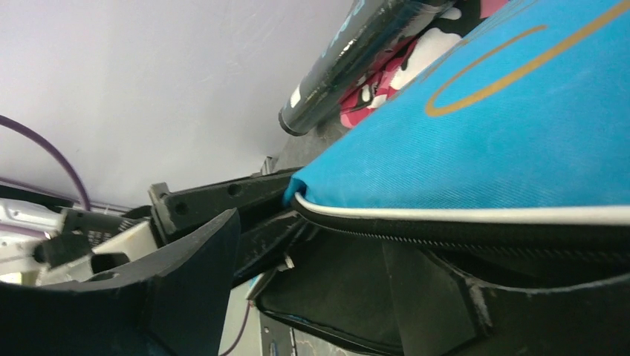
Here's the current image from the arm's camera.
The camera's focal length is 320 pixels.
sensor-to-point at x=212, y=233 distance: 109 mm
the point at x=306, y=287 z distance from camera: 209 mm
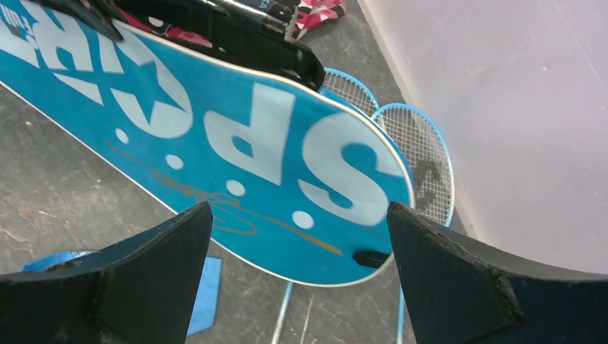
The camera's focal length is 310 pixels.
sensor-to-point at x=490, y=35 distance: 422 mm
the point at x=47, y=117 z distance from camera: 375 mm
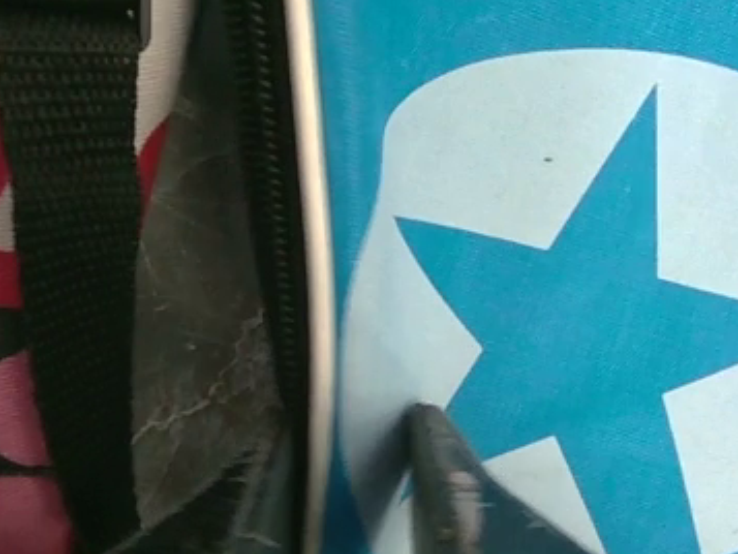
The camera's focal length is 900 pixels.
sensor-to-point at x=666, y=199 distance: 141 mm
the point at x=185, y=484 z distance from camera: 137 mm
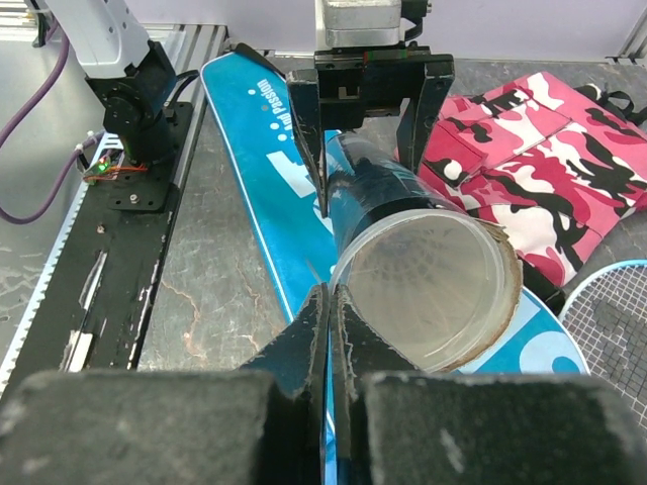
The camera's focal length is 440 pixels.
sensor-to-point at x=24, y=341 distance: 450 mm
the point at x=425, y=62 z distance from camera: 293 mm
